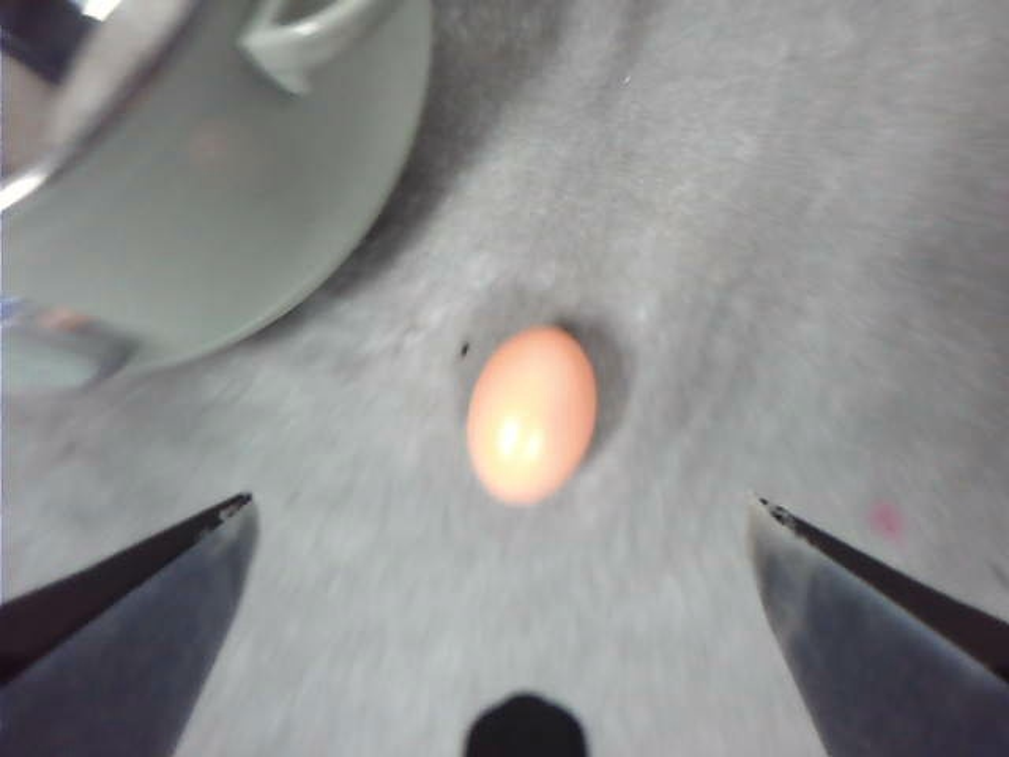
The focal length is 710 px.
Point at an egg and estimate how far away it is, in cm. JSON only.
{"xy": [532, 413], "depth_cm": 23.0}
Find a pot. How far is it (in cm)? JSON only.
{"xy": [238, 190], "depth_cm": 20.4}
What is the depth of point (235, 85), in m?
0.182
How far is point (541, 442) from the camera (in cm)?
23.0
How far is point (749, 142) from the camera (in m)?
0.266
